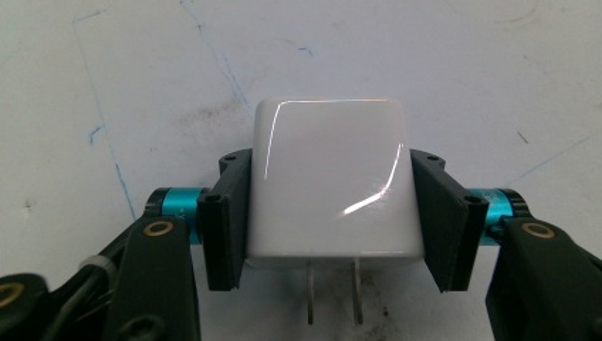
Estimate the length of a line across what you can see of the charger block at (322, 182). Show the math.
Real span ≈ 4.1 cm
Opposite edges: (252, 182), (413, 182)
Span in pixels = 413 - 252 = 161 px
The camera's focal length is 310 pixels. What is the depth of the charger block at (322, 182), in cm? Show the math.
Depth = focal length × real span / span in pixels = 310 × 4.1 / 161 = 7.9 cm
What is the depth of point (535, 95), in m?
0.130
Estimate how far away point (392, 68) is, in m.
0.136
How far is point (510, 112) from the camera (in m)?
0.126
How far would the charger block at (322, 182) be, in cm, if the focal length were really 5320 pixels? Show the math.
Depth = focal length × real span / span in pixels = 5320 × 4.1 / 161 = 135.5 cm
